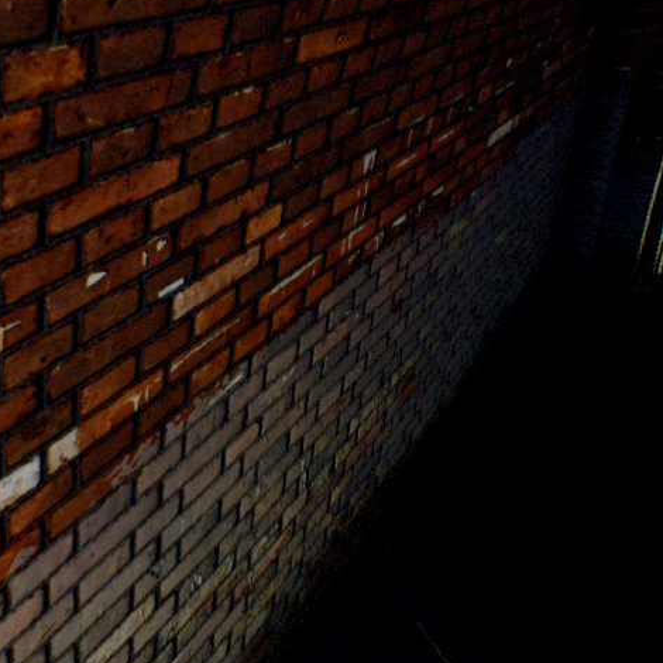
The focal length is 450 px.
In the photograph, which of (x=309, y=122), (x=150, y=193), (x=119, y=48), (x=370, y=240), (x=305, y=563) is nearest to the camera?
(x=119, y=48)

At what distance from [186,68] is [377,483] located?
2062 mm

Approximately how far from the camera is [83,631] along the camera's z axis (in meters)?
1.23

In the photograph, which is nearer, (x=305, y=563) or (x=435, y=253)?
(x=305, y=563)

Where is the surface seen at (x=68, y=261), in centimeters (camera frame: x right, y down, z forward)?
(-56, -15, 92)

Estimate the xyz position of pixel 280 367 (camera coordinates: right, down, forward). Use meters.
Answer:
(-0.19, 0.13, 1.59)

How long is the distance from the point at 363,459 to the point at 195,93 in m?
1.75

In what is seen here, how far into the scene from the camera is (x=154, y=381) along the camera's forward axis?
120 cm

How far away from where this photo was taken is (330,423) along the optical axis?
6.36ft

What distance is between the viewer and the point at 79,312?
98 centimetres

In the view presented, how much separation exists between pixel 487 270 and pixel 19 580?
2716 millimetres

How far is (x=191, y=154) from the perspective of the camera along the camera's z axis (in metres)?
1.07

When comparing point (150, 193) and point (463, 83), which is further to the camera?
point (463, 83)

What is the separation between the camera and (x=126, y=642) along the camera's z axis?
1356 mm

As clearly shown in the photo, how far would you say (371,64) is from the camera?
1.48 metres

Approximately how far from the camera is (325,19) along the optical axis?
1231mm

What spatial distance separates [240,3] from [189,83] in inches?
8.6

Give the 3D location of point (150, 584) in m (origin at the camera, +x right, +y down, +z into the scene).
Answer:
(-0.56, 0.77, 1.37)

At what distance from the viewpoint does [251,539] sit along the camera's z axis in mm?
1706

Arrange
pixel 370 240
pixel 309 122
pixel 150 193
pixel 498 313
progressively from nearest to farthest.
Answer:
pixel 150 193, pixel 309 122, pixel 370 240, pixel 498 313

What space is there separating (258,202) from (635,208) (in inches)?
326

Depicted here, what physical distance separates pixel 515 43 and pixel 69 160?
238cm

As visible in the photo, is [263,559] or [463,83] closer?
[263,559]
